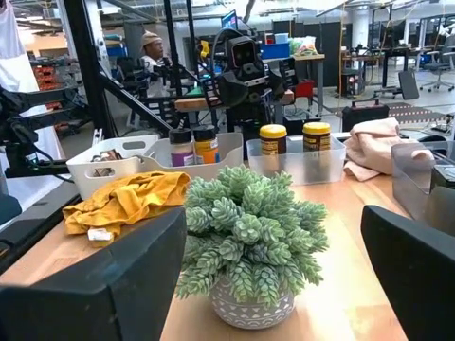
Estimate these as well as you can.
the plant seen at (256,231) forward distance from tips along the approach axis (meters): 0.111
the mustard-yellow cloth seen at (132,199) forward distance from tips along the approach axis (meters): 0.332
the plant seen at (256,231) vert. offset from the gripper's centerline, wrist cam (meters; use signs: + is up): -0.073
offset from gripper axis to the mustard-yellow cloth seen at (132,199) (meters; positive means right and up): (-0.178, -0.153)
